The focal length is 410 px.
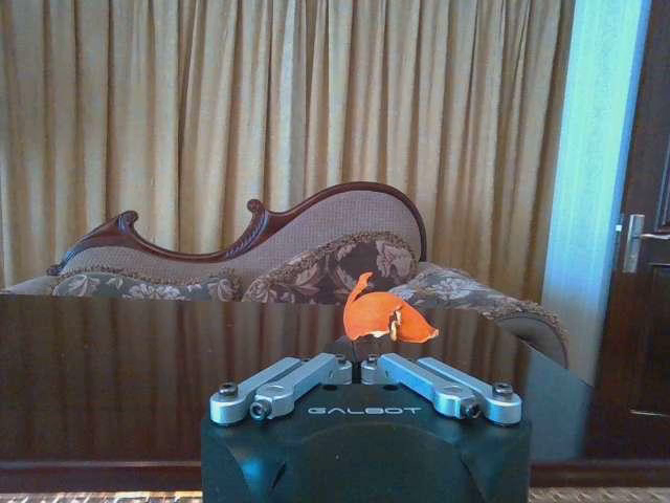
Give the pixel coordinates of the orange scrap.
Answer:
[383,319]

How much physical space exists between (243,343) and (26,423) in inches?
9.41

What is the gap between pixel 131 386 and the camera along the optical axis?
1.324 feet

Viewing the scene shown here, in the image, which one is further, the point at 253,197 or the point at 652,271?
the point at 253,197

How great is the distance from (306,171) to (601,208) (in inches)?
58.66

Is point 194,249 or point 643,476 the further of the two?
point 194,249

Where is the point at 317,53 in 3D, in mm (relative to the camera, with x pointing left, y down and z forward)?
(72, -1138, 2320)

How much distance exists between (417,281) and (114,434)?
1.407 m

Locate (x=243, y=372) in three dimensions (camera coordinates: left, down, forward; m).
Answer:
(0.095, 0.129, 0.446)

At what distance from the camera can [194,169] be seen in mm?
2343

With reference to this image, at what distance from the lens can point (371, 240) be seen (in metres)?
1.670

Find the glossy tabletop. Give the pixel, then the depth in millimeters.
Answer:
[125, 367], 445 millimeters

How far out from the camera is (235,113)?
231.1 centimetres

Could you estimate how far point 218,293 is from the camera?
5.424 ft

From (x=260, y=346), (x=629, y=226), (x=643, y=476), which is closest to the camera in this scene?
(x=643, y=476)

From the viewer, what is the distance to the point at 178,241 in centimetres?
234.7

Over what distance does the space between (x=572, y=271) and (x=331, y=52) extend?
1724mm

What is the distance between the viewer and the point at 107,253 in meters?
1.777

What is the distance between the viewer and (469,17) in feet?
7.805
